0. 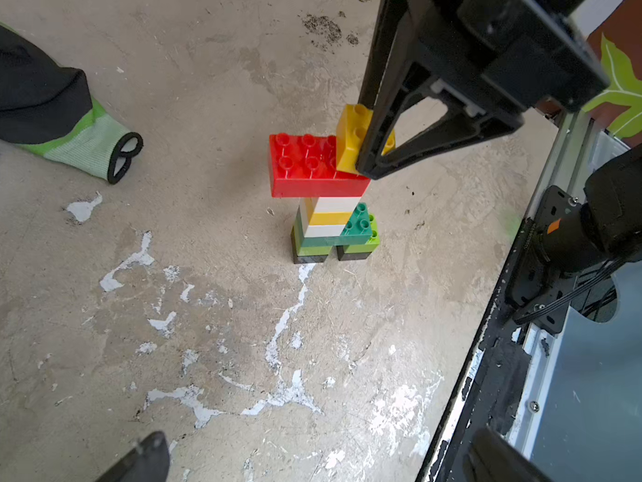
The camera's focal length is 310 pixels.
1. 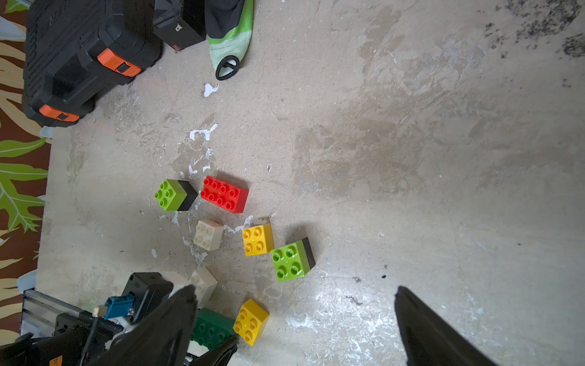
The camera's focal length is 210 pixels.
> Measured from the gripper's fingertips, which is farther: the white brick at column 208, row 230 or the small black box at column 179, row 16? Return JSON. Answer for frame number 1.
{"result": "small black box"}
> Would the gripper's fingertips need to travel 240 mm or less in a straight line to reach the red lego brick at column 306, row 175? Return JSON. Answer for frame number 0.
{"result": true}
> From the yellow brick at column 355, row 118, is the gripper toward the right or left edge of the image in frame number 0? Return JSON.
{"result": "left"}
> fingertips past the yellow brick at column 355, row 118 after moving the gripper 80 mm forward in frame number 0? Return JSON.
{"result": false}
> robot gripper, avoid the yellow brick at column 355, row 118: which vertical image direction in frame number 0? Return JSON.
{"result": "down"}
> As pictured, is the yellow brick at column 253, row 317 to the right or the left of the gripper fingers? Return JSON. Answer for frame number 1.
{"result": "left"}
